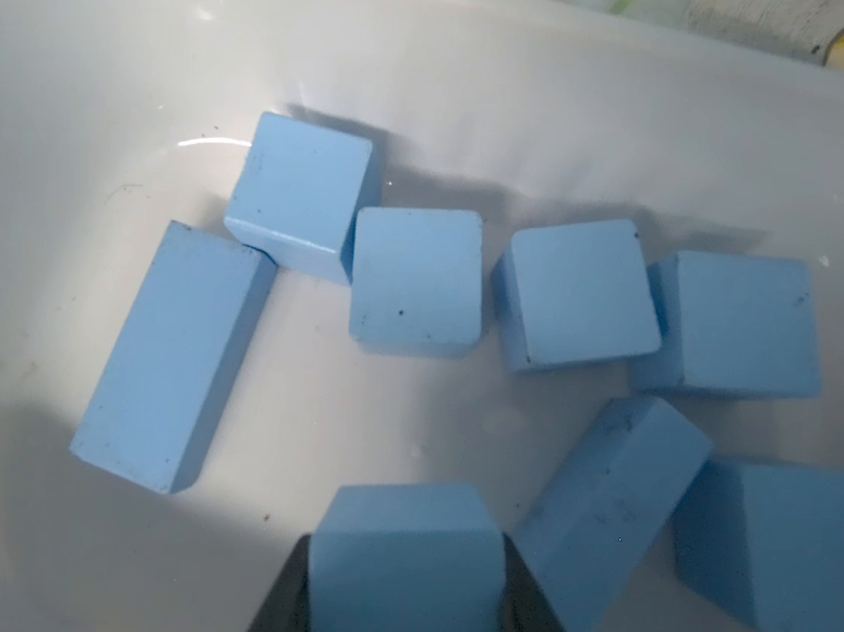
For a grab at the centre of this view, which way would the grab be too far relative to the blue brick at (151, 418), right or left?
right

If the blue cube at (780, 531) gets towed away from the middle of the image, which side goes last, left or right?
left

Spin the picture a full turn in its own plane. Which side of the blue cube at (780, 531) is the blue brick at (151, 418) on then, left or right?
left

